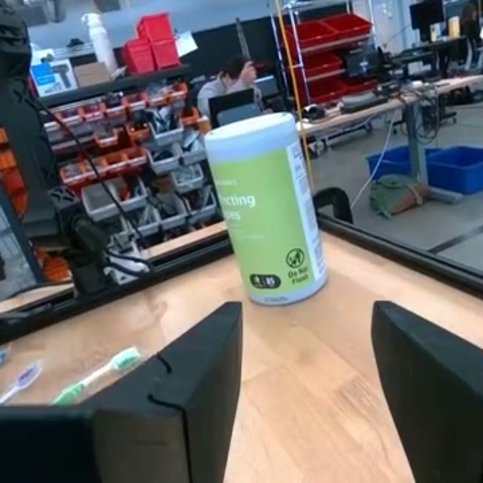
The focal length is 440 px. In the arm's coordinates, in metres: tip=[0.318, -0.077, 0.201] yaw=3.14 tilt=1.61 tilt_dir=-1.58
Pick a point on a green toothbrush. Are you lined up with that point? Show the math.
Green toothbrush: pixel (79, 387)
Where the gripper would land, going straight down: below the image
Gap right in the image ≈ -0.257 m
Gap up in the image ≈ 0.282 m
Image right, in the arm's axes = (cos(yaw), sin(yaw)) = (cos(3.14), sin(3.14)) = (-1.000, 0.002)
Image up, in the arm's axes = (-sin(yaw), cos(yaw)) = (-0.002, -1.000)
Move = gap right × image right + gap up × image up = -0.257 × (-1.000, 0.002) + 0.282 × (-0.002, -1.000) = (0.256, -0.283) m
Goal = tip + move = (0.318, -0.077) + (0.256, -0.283) = (0.574, -0.360) m
Length of the move = √(0.256² + (-0.283)²) = 0.382 m
Lined up (within 0.02 m)? 0.382 ≥ 0.02, so no
